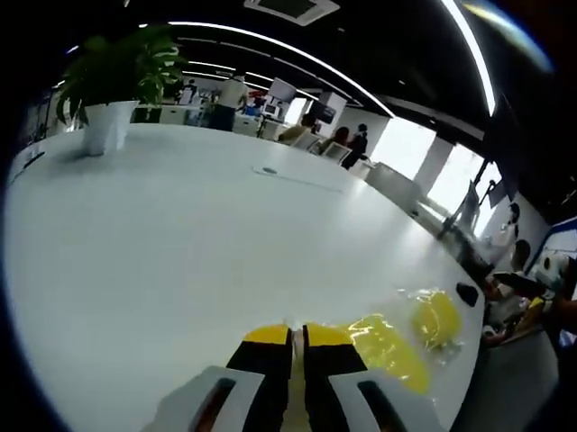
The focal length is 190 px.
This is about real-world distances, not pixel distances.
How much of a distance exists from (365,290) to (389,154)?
18.495 ft

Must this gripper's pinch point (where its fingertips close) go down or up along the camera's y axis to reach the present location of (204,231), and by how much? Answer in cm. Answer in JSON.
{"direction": "up", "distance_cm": 5.4}

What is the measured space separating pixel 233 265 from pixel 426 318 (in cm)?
23.1

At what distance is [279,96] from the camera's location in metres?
2.603

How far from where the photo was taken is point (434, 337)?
0.159 meters

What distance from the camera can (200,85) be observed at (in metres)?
3.831

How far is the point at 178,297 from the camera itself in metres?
0.123

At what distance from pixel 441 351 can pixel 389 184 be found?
1.515 m

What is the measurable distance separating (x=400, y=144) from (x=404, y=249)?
541.5cm

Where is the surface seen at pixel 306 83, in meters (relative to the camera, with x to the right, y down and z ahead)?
(0.307, -5.291, 5.086)

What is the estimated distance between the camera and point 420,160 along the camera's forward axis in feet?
13.036

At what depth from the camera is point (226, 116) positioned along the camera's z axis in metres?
2.087

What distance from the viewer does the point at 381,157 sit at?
4.879m

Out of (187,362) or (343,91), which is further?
(343,91)

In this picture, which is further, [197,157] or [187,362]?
[197,157]

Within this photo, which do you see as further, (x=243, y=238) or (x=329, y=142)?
(x=329, y=142)

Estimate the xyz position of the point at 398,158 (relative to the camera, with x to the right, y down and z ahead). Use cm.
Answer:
(278.0, -211.7, 448.5)

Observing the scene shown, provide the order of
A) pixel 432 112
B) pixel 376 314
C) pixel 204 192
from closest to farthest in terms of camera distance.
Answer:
pixel 376 314 < pixel 204 192 < pixel 432 112

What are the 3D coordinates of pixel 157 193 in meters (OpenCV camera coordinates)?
(-0.202, -0.060, 0.214)

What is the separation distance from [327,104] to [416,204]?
16.622ft

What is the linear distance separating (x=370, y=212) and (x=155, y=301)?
530 millimetres

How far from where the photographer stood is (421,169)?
3.979 m

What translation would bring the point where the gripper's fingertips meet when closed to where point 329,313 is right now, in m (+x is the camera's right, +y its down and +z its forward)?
(0.033, 0.027, 0.049)

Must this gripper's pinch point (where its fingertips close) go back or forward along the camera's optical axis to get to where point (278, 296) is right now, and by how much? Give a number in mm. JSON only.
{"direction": "forward", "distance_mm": 44}

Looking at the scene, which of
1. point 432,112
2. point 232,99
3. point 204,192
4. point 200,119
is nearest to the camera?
point 204,192

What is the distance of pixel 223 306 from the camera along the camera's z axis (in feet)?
0.449

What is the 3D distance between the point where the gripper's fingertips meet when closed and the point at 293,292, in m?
0.055
